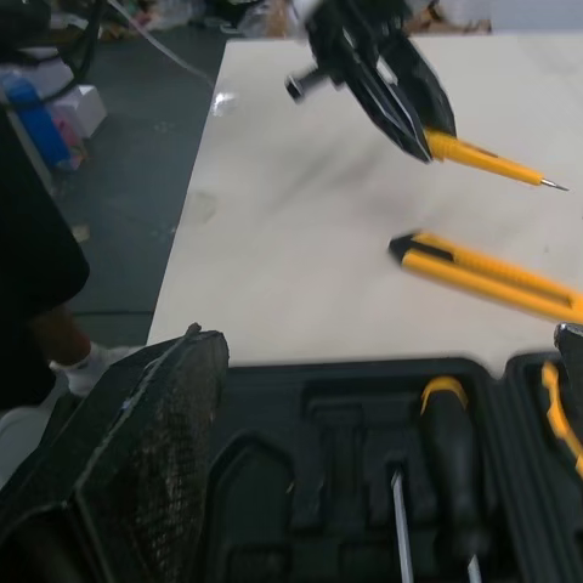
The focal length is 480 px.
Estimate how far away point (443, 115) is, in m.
0.305
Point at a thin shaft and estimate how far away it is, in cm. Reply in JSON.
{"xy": [403, 545], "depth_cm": 20.1}
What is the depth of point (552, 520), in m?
0.199
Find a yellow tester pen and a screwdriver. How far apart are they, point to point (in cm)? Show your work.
Yellow tester pen: pixel (425, 254), depth ≈ 33.0 cm
Screwdriver: pixel (447, 430), depth ≈ 22.7 cm
Offset across the image ≈ 9.2 cm
Depth offset = 33.0 − 22.7 = 10.3 cm
Distance = √(offset across the image² + depth offset²) = √(9.2² + 10.3²) = 13.8 cm
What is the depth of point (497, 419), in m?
0.230
